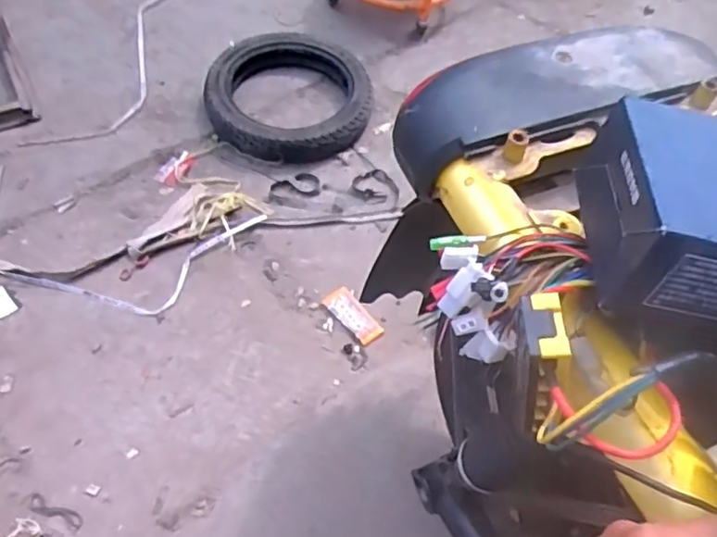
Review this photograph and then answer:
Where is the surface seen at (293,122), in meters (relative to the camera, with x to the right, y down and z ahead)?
(-0.137, -0.307, 1.316)

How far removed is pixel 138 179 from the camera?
46.46 inches

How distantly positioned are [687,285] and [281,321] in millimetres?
784

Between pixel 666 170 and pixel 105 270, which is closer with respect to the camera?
pixel 666 170

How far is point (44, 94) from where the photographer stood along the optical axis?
4.165 feet

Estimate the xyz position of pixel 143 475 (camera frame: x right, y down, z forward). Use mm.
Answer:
(-302, 290, 877)

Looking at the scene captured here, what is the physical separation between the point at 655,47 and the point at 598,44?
0.046 meters

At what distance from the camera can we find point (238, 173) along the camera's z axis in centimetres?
121.1

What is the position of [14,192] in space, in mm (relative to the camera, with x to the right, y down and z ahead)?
(-627, -139, 1139)

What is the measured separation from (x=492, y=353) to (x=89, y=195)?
3.234ft

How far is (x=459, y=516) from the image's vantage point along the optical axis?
62.9 cm

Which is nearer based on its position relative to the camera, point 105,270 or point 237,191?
point 105,270

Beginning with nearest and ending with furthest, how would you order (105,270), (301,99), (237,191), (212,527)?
(212,527)
(105,270)
(237,191)
(301,99)

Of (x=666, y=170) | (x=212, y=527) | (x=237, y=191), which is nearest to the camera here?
(x=666, y=170)

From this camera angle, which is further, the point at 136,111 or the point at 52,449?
the point at 136,111

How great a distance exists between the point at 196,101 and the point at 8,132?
1.186 feet

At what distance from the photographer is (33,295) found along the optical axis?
1021 millimetres

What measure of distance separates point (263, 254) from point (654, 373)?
0.891m

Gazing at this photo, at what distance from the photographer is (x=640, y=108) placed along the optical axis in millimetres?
339

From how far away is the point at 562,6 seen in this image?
1.543 meters

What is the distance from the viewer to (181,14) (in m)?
1.458

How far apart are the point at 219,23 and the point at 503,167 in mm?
1215

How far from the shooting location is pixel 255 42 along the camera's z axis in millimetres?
1309
